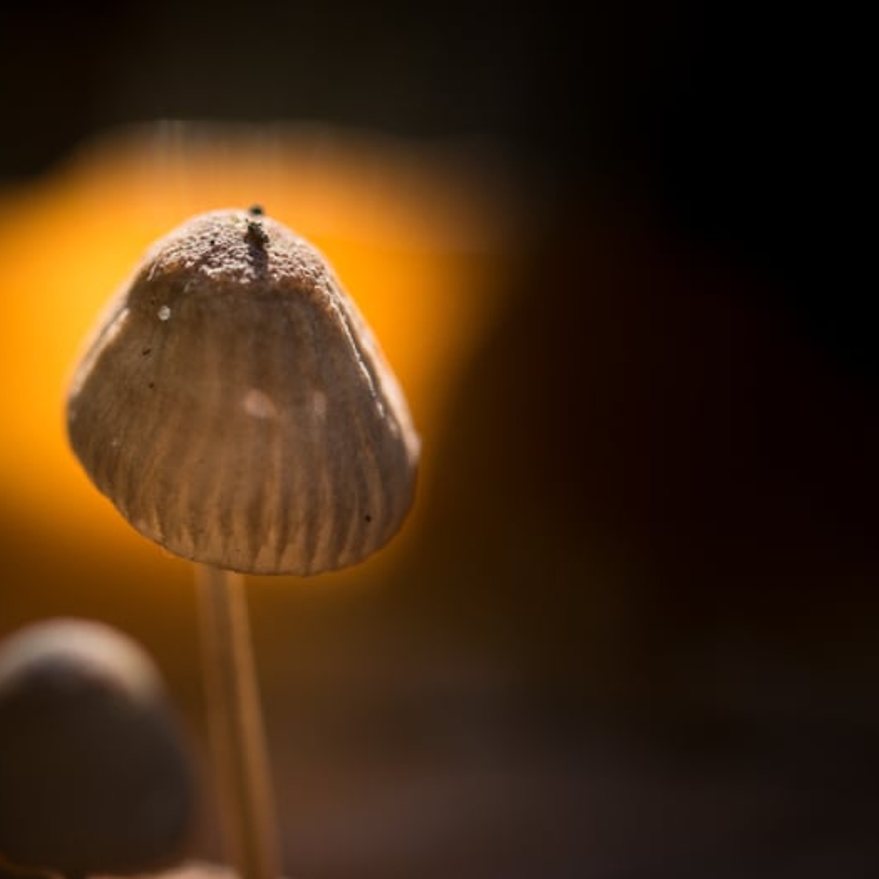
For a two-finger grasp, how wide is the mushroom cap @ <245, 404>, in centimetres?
1.4 centimetres wide.

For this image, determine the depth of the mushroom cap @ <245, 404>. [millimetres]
Roughly 86 millimetres from the viewpoint.

